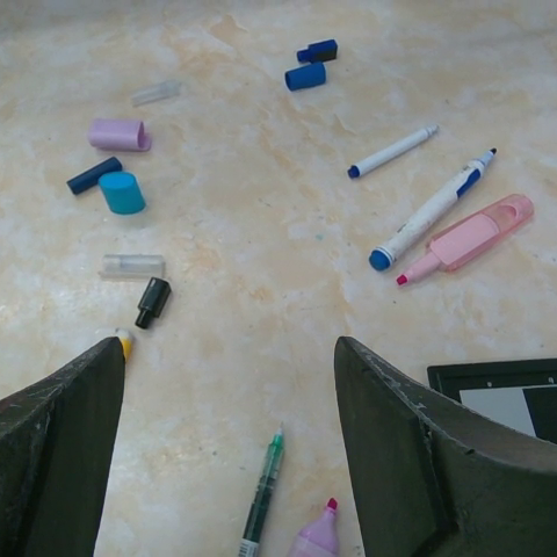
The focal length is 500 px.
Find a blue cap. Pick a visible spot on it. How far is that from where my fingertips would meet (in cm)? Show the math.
Where the fingertips would meet: at (229, 351), depth ~ 14.9 cm
Blue cap: at (305, 76), depth ~ 40.5 cm
Ahead = object depth - fingertip depth = 40.5 - 14.9 = 25.6 cm
Right of the fingertips ~ 5.5 cm
Down from the fingertips ~ -18.7 cm
Straight-line distance = sqrt(ahead**2 + right**2 + down**2) = sqrt(25.6**2 + 5.5**2 + (-18.7)**2) = 32.2 cm
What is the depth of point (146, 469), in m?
0.289
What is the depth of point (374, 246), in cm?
34.8
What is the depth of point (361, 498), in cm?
11.8
